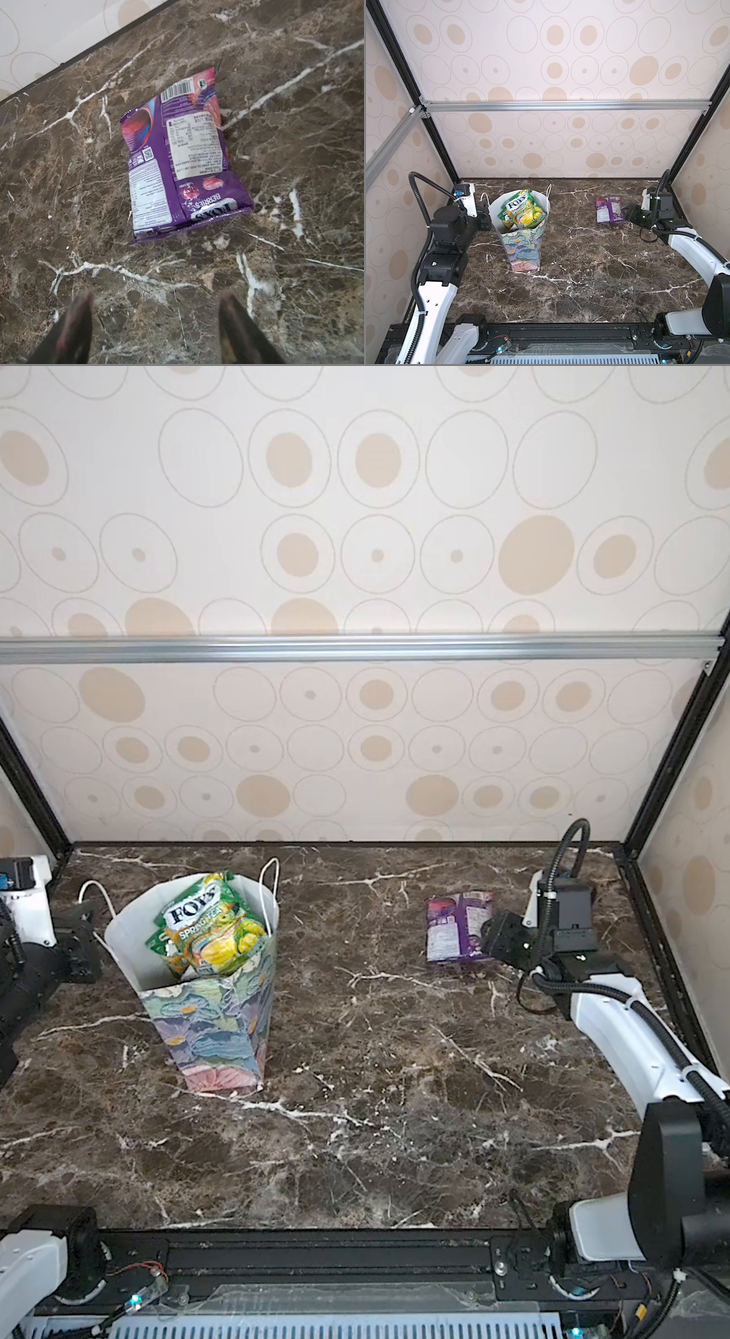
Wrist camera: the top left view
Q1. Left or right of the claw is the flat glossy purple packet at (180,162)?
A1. I'd say right.

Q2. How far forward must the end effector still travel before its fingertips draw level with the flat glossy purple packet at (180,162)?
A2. 14.7 cm along the approach axis.

